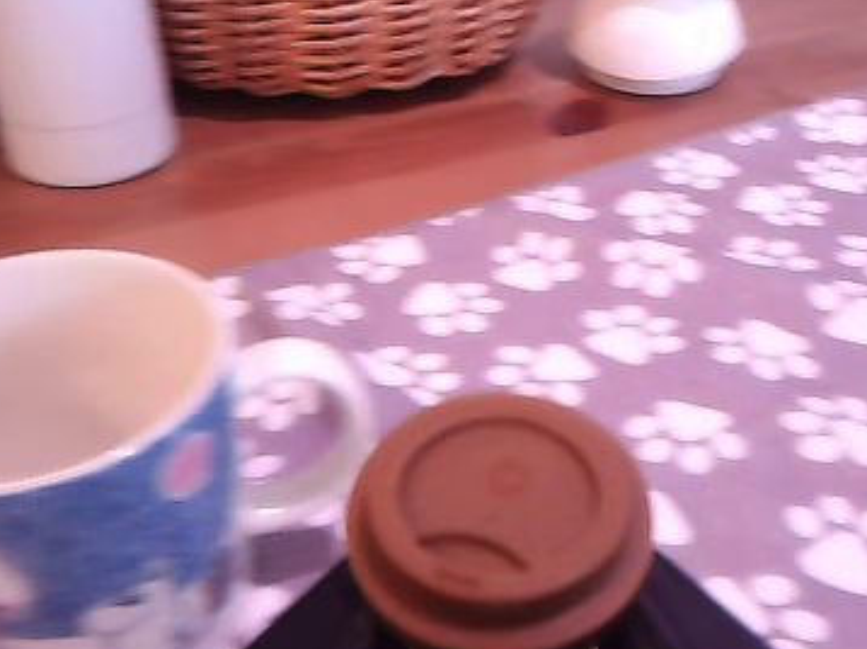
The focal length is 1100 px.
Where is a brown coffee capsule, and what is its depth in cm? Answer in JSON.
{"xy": [497, 509], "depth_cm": 10.9}
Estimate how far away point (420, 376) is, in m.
0.343
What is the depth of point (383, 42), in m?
0.481
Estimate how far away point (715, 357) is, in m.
0.349
